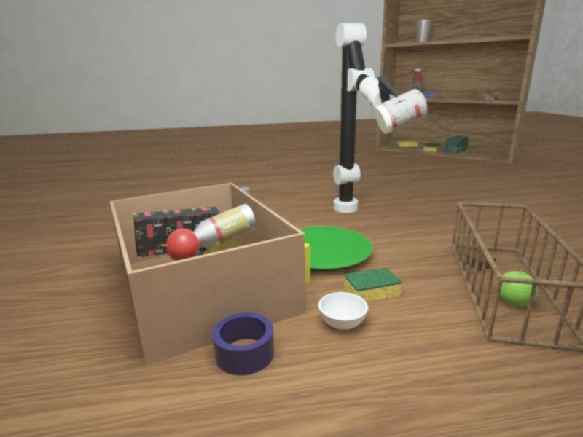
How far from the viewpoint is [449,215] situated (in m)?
1.239

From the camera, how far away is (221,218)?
0.763m

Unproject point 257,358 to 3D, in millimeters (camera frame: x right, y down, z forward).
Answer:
(-53, 220, 603)

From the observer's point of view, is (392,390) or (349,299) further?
(349,299)

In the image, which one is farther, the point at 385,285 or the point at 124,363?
the point at 385,285

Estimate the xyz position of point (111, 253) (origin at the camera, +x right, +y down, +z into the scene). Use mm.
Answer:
(-482, 93, 1034)

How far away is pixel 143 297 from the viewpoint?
23.34 inches

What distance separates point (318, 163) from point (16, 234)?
1303 millimetres

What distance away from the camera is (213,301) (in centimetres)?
65.3

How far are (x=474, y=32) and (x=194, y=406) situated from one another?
84.34 inches

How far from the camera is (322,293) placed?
0.821 metres

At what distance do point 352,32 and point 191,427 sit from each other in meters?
1.032

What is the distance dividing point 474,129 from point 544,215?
101.2 cm

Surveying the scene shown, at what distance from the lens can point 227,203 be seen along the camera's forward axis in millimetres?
1036

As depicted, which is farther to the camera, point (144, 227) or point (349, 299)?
point (144, 227)

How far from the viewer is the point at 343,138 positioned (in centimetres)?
120.6

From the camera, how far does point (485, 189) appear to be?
4.875 feet
